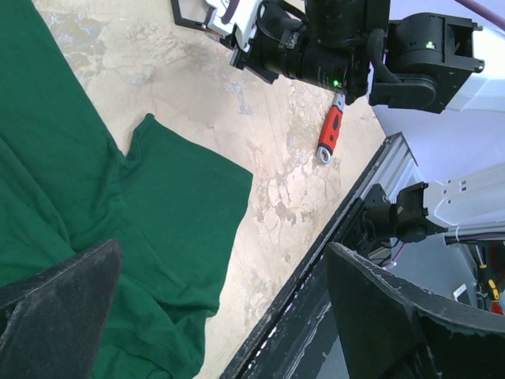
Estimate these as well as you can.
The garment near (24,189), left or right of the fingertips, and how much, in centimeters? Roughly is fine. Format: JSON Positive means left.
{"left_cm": 20}
